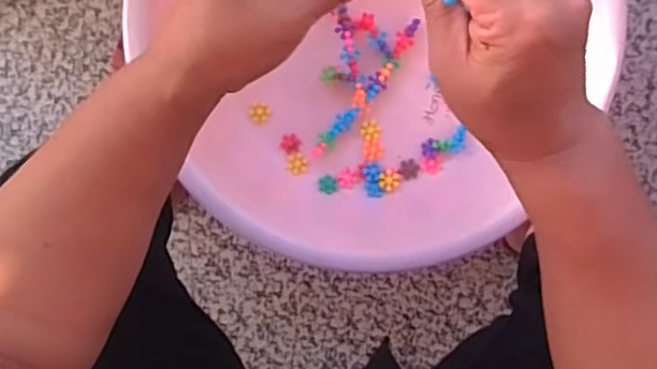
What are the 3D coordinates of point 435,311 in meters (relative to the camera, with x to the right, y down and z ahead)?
(0.141, 0.167, 0.841)

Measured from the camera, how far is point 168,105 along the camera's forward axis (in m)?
0.298

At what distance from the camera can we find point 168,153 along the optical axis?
327 mm

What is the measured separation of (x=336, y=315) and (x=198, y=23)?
2.023 ft

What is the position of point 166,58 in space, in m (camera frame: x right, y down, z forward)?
(-0.073, -0.057, 0.290)

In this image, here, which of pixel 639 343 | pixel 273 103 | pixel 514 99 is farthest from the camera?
pixel 273 103

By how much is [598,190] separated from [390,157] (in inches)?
19.94

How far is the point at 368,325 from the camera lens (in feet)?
2.775

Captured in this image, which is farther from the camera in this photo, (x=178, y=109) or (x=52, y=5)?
(x=52, y=5)

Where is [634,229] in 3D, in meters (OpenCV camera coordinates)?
(0.147, 0.021, 0.306)

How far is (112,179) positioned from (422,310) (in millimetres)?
597

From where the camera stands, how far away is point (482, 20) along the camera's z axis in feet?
0.888

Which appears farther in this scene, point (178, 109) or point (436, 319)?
point (436, 319)

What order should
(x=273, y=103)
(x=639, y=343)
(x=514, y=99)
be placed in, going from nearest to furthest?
(x=514, y=99)
(x=639, y=343)
(x=273, y=103)

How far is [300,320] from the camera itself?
0.850m

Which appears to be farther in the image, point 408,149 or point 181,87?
point 408,149

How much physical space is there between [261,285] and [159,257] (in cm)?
33.7

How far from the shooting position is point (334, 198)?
813mm

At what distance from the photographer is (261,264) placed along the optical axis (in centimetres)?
84.0

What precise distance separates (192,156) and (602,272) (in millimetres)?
565

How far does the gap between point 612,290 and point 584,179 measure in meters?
0.058

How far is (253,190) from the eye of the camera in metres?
0.814

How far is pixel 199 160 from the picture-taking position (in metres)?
0.791
